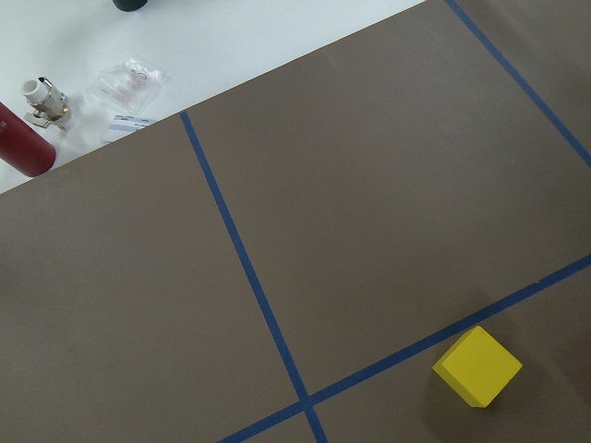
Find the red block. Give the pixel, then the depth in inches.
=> No red block in view, so I can't say.
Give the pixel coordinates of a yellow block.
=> [476, 365]
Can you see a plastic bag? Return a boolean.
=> True
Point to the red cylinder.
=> [23, 143]
